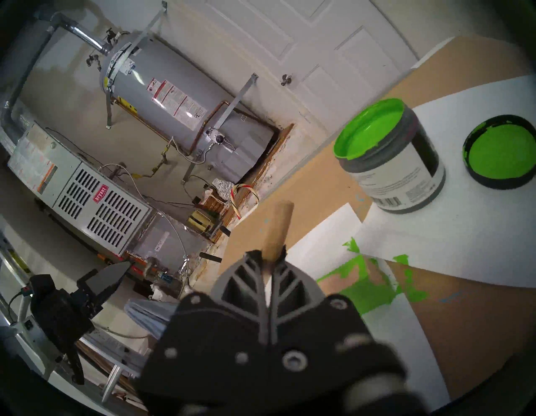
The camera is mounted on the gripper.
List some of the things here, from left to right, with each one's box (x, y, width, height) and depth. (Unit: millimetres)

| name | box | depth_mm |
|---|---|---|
| gray water heater | [100, 32, 174, 151] | 1372 |
| white door | [185, 0, 231, 132] | 1017 |
| white paper sheet | [286, 204, 164, 207] | 226 |
| green paint jar | [334, 99, 112, 115] | 134 |

